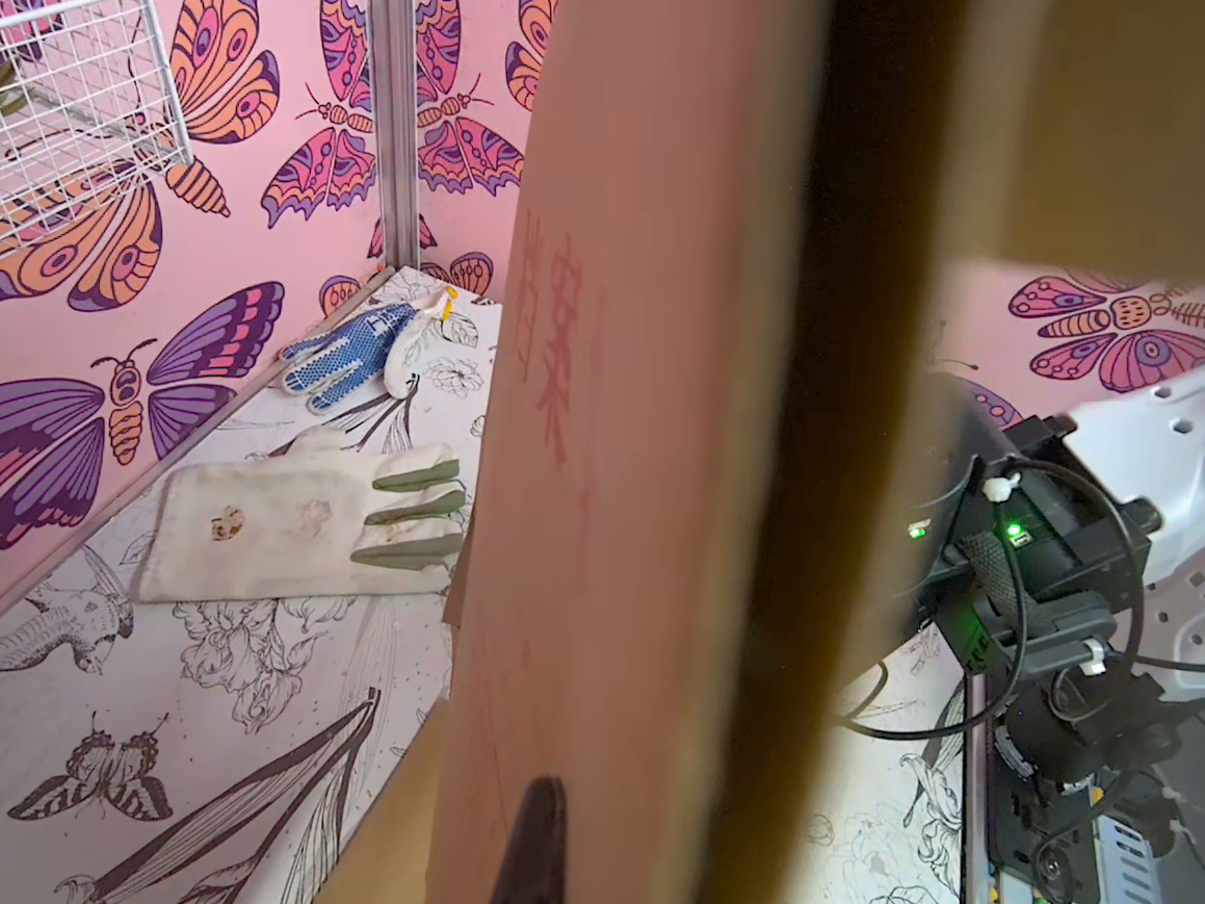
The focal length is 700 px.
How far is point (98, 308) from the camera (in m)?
0.56
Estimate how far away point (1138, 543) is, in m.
0.28
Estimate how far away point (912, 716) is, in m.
0.57
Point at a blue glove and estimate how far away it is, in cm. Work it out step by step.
Location: (333, 362)
Edges: (286, 388), (400, 337)
Size in the image = √((400 - 286)² + (388 - 337)²) = 125 px
True size ≈ 13.2 cm
Distance from the camera = focal length × true size / size in the image = 700 × 13.2 / 125 = 73.9 cm
